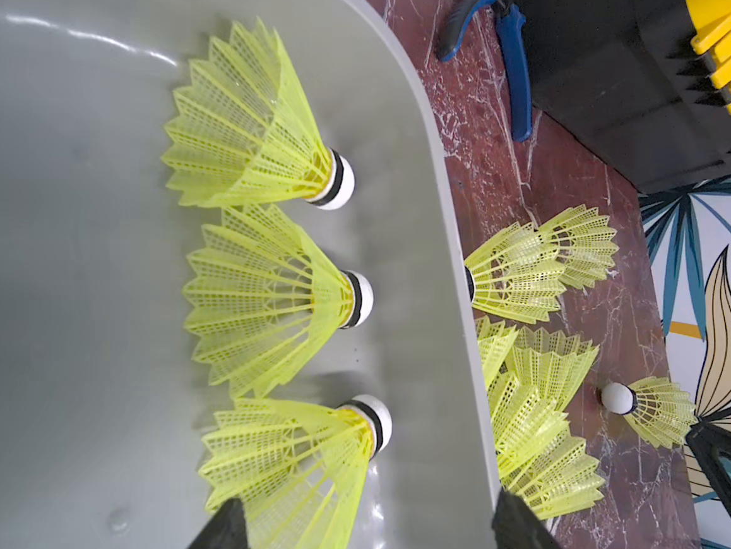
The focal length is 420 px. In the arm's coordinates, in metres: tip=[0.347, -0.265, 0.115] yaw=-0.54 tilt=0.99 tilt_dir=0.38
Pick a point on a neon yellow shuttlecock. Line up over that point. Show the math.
Neon yellow shuttlecock: at (248, 152)
Going straight down, the gripper lands at: (208, 465)
Error right in the image ≈ -0.011 m (measured parallel to the ground, though from here the point appears right of the landing spot)
Error up in the image ≈ 0.103 m
Image right, in the arm's axes = (cos(yaw), sin(yaw)) = (cos(-0.54), sin(-0.54)) = (0.858, -0.514)
Image up, in the arm's axes = (-sin(yaw), cos(yaw)) = (0.514, 0.858)
Move = error right · image right + error up · image up = -0.011 · (0.858, -0.514) + 0.103 · (0.514, 0.858) = (0.044, 0.094) m
New position = tip + move = (0.347, -0.265) + (0.044, 0.094) = (0.391, -0.171) m
Length of the move = √(0.044² + 0.094²) = 0.104 m
Lined up before moving (within 0.02 m)? 0.104 ≥ 0.02, so no
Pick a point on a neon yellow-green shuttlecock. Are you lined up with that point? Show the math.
Neon yellow-green shuttlecock: at (513, 268)
Going straight down, the gripper lands at: (208, 465)
Error right in the image ≈ 0.161 m
Error up in the image ≈ 0.094 m
Image right, in the arm's axes = (cos(yaw), sin(yaw)) = (cos(-0.54), sin(-0.54)) = (0.858, -0.514)
Image up, in the arm's axes = (-sin(yaw), cos(yaw)) = (0.514, 0.858)
Move = error right · image right + error up · image up = 0.161 · (0.858, -0.514) + 0.094 · (0.514, 0.858) = (0.186, -0.002) m
New position = tip + move = (0.347, -0.265) + (0.186, -0.002) = (0.533, -0.267) m
Length of the move = √(0.186² + (-0.002)²) = 0.186 m
Lined up (within 0.02 m)? 0.186 ≥ 0.02, so no
